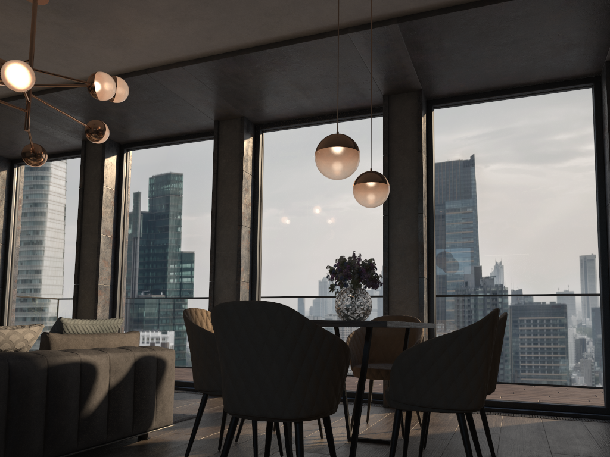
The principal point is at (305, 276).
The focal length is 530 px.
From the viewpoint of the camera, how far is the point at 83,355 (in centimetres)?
280

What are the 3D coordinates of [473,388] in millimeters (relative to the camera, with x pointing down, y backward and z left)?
(474, -2220, -713)

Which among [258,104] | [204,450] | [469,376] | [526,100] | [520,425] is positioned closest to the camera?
[469,376]

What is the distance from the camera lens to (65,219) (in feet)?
22.8

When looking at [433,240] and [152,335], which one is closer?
[433,240]

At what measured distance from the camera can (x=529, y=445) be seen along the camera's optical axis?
3.36 meters

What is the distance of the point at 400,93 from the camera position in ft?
16.8

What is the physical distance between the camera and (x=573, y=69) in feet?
15.1

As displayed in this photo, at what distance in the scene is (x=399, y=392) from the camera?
229 cm

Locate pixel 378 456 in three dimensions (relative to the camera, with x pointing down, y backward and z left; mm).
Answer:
(1034, -3019, -422)

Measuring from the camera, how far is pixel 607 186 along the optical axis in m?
4.46

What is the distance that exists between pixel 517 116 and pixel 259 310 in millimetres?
4053

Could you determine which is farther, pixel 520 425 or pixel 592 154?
pixel 592 154

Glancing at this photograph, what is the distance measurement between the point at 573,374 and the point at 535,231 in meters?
1.31

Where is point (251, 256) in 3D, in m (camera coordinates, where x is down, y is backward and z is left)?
(-0.23, -5.80, 0.59)

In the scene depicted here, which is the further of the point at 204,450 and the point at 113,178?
the point at 113,178

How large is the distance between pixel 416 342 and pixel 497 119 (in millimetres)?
2629

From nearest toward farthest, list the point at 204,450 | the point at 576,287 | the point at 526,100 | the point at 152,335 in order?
the point at 204,450 → the point at 576,287 → the point at 526,100 → the point at 152,335

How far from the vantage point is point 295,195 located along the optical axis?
5.74 metres

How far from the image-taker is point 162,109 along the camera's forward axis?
219 inches

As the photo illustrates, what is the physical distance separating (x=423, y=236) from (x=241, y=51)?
2.29m

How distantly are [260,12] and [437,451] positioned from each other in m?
3.30

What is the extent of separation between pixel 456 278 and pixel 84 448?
356 cm
